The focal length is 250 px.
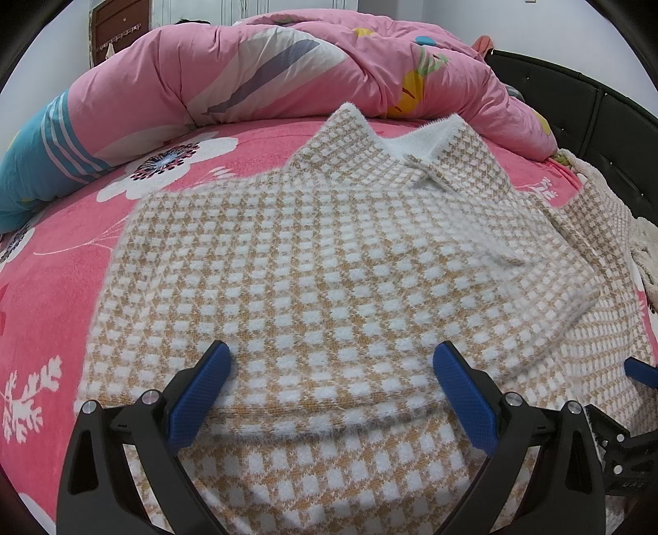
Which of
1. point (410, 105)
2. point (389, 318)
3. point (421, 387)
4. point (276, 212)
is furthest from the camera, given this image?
point (410, 105)

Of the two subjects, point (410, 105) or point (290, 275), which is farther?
point (410, 105)

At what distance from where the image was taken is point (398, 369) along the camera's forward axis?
0.108 meters

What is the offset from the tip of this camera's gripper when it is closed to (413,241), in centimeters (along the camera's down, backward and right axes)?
(-5.7, -2.0, 5.3)

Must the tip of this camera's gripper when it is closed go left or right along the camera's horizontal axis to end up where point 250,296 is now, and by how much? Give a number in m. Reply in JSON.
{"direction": "left", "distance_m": 0.041}

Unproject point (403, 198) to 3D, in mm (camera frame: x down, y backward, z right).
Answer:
(-65, -195, 61)

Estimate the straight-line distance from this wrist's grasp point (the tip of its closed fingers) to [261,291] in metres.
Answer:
0.045

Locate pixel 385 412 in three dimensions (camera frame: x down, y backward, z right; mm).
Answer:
(58, -95, 24)

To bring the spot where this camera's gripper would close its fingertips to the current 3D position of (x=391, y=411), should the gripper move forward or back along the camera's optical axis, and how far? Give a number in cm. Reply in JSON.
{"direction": "back", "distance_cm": 3.5}

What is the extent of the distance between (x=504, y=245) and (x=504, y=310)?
75 mm

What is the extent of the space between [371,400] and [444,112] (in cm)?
60.5

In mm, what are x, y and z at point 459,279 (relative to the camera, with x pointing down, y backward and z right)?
(1, -133, 76)

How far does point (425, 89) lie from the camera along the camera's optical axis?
15.27 inches

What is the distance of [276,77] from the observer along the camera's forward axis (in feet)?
1.115

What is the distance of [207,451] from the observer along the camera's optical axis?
8.0cm

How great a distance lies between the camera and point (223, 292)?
5.07 inches

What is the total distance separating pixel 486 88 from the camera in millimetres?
383

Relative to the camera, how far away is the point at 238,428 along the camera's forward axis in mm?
87

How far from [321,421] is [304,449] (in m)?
0.015

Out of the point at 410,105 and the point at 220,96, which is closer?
the point at 220,96

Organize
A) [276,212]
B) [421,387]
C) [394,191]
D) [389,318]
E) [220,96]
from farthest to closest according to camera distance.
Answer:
[220,96] > [394,191] > [276,212] > [389,318] > [421,387]

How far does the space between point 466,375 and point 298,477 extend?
79 mm

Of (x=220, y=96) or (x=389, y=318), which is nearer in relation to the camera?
(x=389, y=318)

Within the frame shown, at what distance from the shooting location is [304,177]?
212 mm

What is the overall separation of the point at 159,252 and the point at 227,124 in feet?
1.332

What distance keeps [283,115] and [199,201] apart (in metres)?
0.362

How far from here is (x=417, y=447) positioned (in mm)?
88
